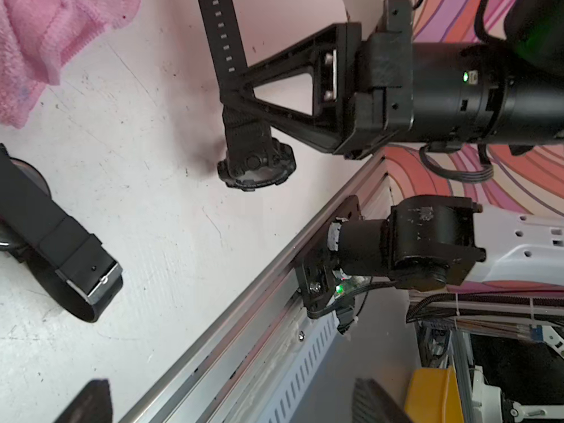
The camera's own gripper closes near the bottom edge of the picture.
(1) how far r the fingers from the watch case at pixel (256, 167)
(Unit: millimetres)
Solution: 179 millimetres.
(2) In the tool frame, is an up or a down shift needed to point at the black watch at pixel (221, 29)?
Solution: Up.
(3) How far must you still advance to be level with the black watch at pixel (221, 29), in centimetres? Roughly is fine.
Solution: 21 centimetres.
